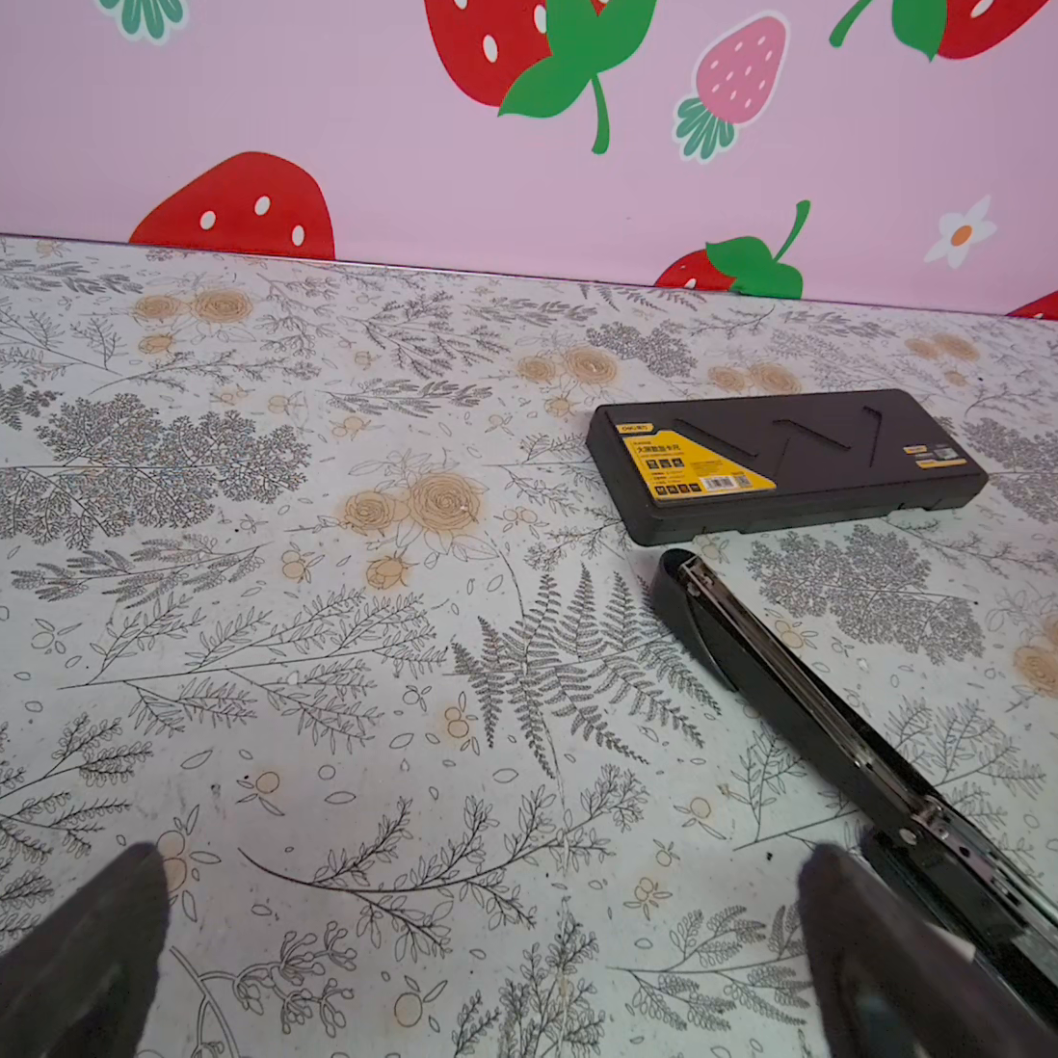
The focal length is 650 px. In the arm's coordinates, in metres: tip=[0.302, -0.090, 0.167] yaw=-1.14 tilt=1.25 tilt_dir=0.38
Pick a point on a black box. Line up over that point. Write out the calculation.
Black box: at (755, 462)
Where the gripper would land: (414, 1052)
Error right in the image ≈ 0.186 m
Error up in the image ≈ 0.259 m
Image right, in the arm's axes = (cos(yaw), sin(yaw)) = (cos(-1.14), sin(-1.14)) = (0.418, -0.909)
Image up, in the arm's axes = (-sin(yaw), cos(yaw)) = (0.909, 0.418)
Move = error right * image right + error up * image up = 0.186 * (0.418, -0.909) + 0.259 * (0.909, 0.418) = (0.313, -0.061) m
Target = tip + move = (0.302, -0.090) + (0.313, -0.061) = (0.615, -0.151) m
Length of the move = sqrt(0.313^2 + (-0.061)^2) = 0.319 m
Lined up before the move (within 0.02 m)? 0.319 >= 0.02, so no
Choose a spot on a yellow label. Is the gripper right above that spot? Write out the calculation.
Yellow label: at (684, 473)
Where the gripper would land: (414, 1052)
Error right in the image ≈ 0.136 m
Error up in the image ≈ 0.240 m
Image right, in the arm's axes = (cos(yaw), sin(yaw)) = (cos(-1.14), sin(-1.14)) = (0.418, -0.909)
Image up, in the arm's axes = (-sin(yaw), cos(yaw)) = (0.909, 0.418)
Move = error right * image right + error up * image up = 0.136 * (0.418, -0.909) + 0.240 * (0.909, 0.418) = (0.275, -0.023) m
Target = tip + move = (0.302, -0.090) + (0.275, -0.023) = (0.577, -0.113) m
Length of the move = sqrt(0.275^2 + (-0.023)^2) = 0.276 m
Lined up (within 0.02 m)? 0.276 >= 0.02, so no
